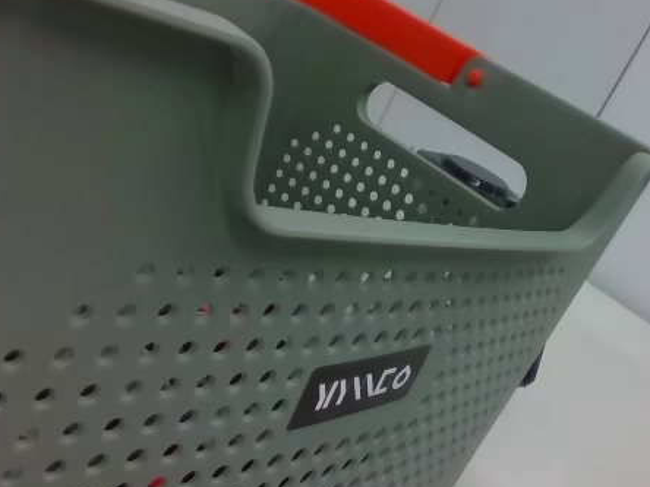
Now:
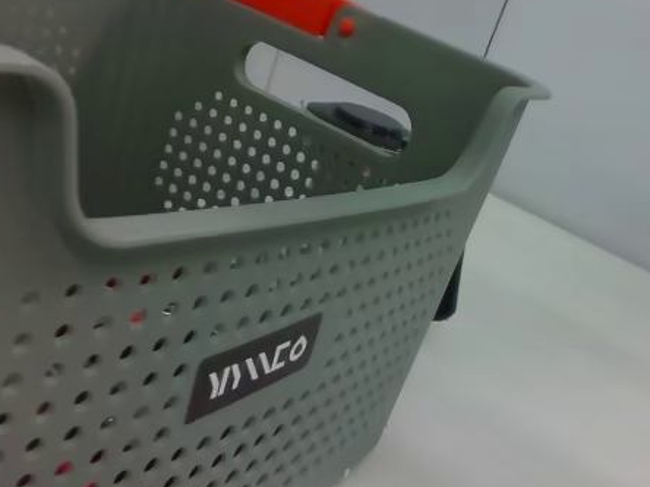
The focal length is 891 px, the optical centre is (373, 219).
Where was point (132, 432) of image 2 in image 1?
[240, 427]
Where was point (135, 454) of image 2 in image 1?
[237, 450]
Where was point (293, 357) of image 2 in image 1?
[395, 385]
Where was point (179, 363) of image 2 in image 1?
[295, 366]
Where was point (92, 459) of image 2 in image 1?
[199, 447]
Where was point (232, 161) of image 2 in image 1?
[339, 193]
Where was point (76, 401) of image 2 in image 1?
[199, 384]
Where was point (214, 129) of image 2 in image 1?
[327, 160]
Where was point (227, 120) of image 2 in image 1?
[341, 153]
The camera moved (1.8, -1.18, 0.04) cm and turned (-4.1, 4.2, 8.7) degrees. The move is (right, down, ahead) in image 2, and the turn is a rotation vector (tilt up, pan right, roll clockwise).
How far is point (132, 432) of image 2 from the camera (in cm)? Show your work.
Match in image 1: (240, 427)
Lens distortion: small
Corrected for the turn = (240, 427) rotated by (4.1, -4.2, -8.7) degrees = (203, 386)
Shift in x = 203 - 132 = 71 px
Pixels from centre = 203 - 373 = -170 px
Depth = (focal length * move right - pixels from centre * move ahead) / shift = (891 * 1.8 - (-170) * 0.04) / 71 = (1603.8 - (-6.8)) / 71 = 1610.6 / 71 = 22.7 cm
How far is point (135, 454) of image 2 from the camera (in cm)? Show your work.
Match in image 1: (237, 450)
Lens distortion: small
Corrected for the turn = (237, 450) rotated by (4.1, -4.2, -8.7) degrees = (204, 408)
Shift in x = 204 - 135 = 69 px
Pixels from centre = 204 - 373 = -169 px
Depth = (focal length * move right - pixels from centre * move ahead) / shift = (891 * 1.8 - (-169) * 0.04) / 69 = (1603.8 - (-6.76)) / 69 = 1610.56 / 69 = 23.3 cm
